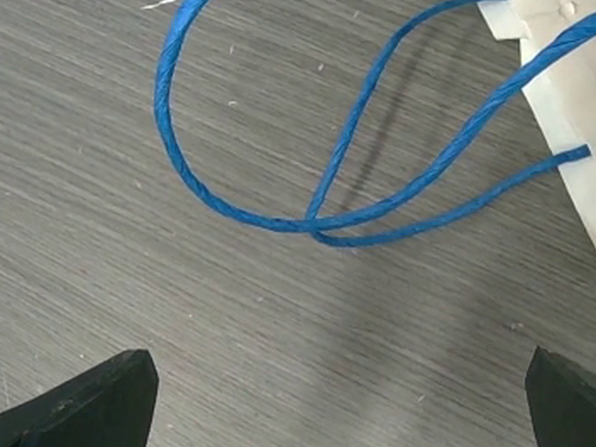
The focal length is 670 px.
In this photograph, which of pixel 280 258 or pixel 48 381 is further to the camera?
pixel 48 381

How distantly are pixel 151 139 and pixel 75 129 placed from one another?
0.132 feet

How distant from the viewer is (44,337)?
0.314 metres

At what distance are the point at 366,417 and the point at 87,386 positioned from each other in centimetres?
17.0

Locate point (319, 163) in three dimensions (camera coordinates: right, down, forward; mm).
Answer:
(10, -25, 291)

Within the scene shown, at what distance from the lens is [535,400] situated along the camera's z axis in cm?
14.0

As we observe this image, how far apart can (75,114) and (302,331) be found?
0.152 m

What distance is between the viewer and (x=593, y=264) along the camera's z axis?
25.3 cm

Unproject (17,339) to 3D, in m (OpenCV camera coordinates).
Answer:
(-0.131, 0.055, 0.318)

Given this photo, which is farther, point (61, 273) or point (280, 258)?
point (61, 273)

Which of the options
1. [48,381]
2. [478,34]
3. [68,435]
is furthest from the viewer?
[48,381]

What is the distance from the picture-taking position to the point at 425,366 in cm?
26.4

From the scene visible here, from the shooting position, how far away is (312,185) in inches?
11.43

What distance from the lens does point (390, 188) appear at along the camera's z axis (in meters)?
0.281

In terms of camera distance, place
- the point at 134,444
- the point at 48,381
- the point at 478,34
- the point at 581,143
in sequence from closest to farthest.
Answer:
the point at 134,444, the point at 581,143, the point at 478,34, the point at 48,381

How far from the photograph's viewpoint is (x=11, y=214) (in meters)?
0.330

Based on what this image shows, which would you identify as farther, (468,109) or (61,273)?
(61,273)

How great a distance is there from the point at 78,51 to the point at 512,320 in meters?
0.237

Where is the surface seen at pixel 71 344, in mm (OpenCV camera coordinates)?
(-104, 56, 310)

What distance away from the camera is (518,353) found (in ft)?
0.837

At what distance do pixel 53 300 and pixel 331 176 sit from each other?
14.3cm

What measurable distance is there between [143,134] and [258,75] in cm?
6.0

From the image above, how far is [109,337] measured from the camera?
0.305 m
